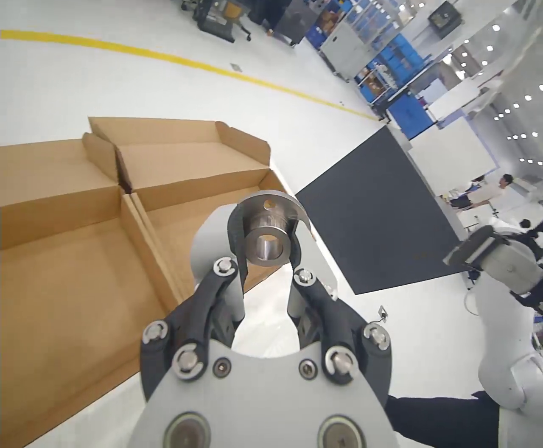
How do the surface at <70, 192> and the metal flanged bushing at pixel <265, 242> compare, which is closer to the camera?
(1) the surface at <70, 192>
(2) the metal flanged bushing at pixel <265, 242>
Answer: 2
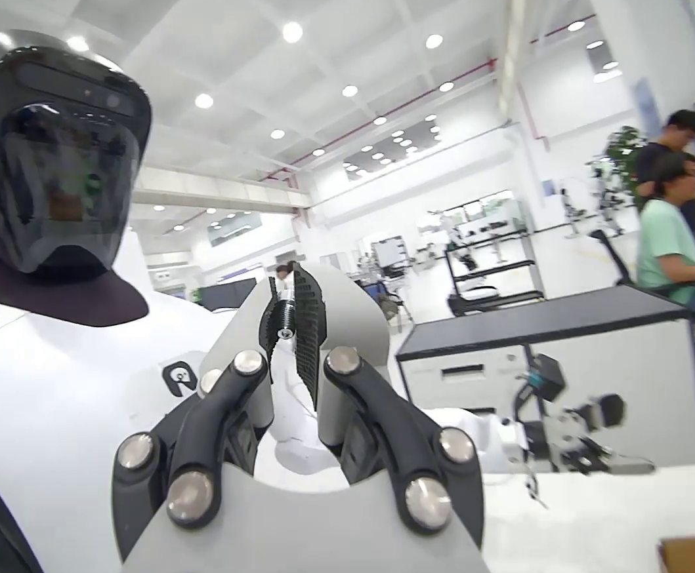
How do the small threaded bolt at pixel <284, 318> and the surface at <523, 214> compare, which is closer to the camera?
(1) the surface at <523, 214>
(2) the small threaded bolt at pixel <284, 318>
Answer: 2
